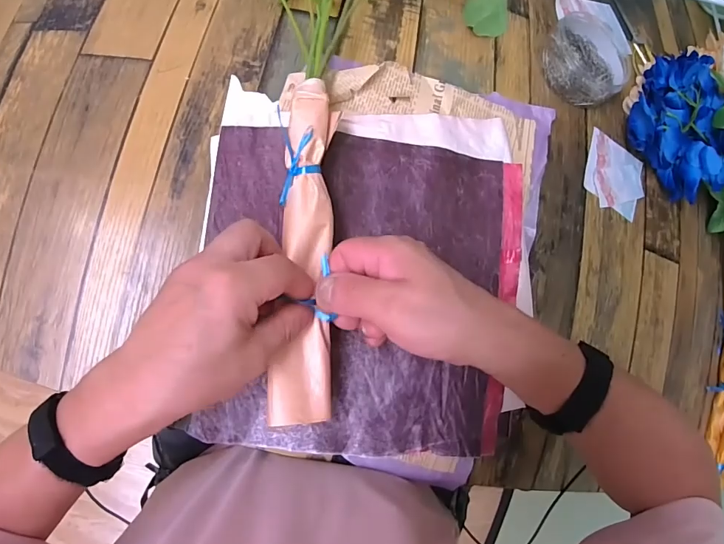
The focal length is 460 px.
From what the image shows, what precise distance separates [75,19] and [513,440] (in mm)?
615

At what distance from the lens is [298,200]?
33.4 centimetres

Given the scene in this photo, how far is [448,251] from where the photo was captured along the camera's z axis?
15.61 inches

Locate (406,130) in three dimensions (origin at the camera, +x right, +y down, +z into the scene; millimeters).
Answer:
(43, -126, 396)

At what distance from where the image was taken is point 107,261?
13.69 inches

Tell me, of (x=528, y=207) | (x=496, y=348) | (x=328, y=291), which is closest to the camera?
(x=496, y=348)

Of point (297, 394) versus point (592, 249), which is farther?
point (592, 249)

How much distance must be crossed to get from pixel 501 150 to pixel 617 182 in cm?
16.2

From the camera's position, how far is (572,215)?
434 mm

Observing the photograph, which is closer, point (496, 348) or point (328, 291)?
point (496, 348)

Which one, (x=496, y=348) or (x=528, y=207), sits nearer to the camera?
(x=496, y=348)

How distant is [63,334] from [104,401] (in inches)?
6.56

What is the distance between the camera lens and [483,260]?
15.73 inches

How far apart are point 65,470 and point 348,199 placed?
294mm

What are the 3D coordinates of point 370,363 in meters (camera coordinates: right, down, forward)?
(0.008, 0.075, 0.372)

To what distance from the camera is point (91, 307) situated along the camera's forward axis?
1.116 feet

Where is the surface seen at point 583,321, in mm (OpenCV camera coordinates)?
(228, 48, 426)

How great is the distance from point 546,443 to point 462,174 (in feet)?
0.883

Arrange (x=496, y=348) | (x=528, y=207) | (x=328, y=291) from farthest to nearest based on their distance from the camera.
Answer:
(x=528, y=207), (x=328, y=291), (x=496, y=348)

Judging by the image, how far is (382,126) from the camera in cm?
39.3

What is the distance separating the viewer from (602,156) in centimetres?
45.0

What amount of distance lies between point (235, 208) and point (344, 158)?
0.101m

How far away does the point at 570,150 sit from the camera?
1.458 feet
